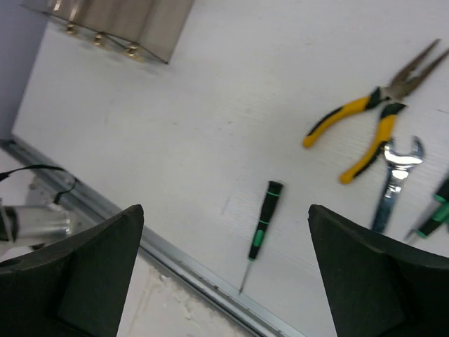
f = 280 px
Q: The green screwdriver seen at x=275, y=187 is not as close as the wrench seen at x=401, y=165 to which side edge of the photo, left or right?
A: Right.
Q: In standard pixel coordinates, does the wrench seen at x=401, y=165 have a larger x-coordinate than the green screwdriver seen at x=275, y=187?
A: Yes.
